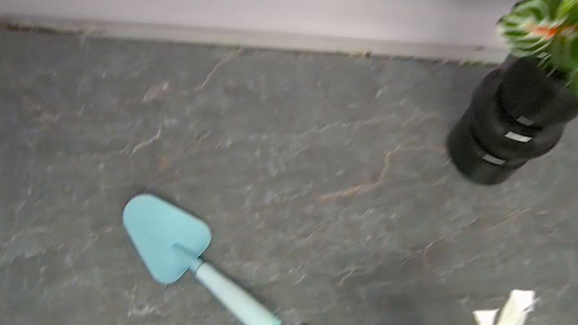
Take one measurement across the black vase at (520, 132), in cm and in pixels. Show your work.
True size ≈ 9.6 cm
Edge pixels: (473, 95), (546, 152)
Size in the image = sqrt((546 - 473)^2 + (152 - 95)^2) = 93 px
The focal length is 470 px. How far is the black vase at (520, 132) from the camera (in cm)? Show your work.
Distance = focal length * true size / size in the image = 470 * 9.6 / 93 = 48.5 cm
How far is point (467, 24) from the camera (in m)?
0.630
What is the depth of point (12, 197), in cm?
50.7
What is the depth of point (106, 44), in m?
0.582
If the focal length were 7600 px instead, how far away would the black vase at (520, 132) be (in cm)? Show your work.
Distance = focal length * true size / size in the image = 7600 * 9.6 / 93 = 784.5 cm
